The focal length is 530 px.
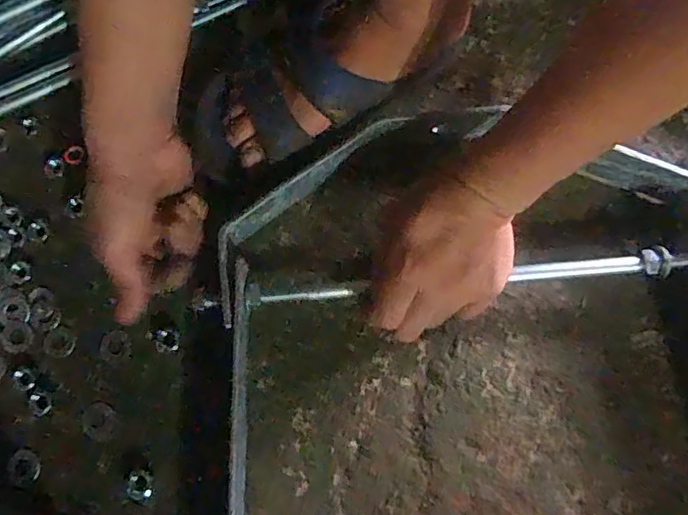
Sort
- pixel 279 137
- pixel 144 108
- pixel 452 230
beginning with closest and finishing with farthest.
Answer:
1. pixel 144 108
2. pixel 452 230
3. pixel 279 137

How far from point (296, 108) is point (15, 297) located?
0.276 m

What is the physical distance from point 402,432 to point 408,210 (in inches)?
6.90

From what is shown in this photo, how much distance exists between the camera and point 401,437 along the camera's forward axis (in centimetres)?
41.3

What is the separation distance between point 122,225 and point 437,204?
0.719 feet

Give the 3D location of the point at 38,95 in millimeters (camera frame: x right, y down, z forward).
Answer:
(-283, -150, 465)

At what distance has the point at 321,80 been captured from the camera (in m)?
0.422

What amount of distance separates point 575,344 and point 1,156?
51.3cm

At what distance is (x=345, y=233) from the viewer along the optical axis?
454 mm

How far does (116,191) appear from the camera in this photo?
0.348 meters

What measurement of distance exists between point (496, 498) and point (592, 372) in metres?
0.122

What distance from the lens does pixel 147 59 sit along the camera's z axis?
33.4 centimetres

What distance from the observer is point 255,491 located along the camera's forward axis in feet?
1.295

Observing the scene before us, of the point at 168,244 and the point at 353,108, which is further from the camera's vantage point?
the point at 353,108

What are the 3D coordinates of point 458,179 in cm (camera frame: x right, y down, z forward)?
(7.9, -5.6, 38.1)

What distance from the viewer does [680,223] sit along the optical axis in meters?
0.437

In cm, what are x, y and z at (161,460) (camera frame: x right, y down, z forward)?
(-13.8, 15.2, 39.7)

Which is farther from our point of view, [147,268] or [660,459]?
[660,459]

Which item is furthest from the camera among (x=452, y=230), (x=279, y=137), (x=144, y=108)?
(x=279, y=137)

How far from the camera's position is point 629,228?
456 mm

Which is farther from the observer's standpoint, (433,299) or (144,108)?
(433,299)

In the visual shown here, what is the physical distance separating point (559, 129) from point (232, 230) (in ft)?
0.765

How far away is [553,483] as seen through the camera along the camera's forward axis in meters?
0.409
